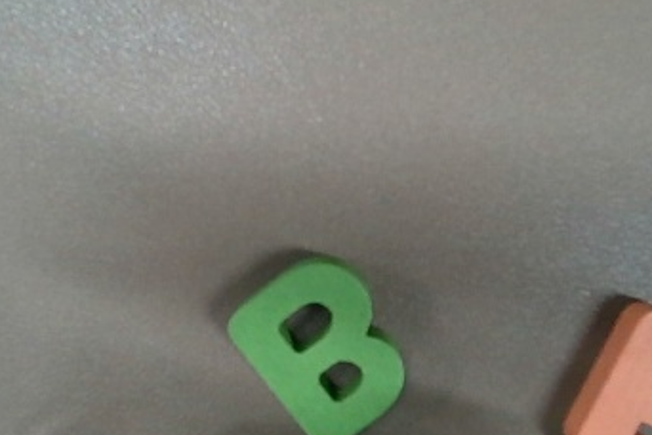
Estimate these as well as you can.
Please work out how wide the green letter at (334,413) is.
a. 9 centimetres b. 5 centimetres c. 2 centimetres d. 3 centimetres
d
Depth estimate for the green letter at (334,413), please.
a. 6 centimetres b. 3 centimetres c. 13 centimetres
c
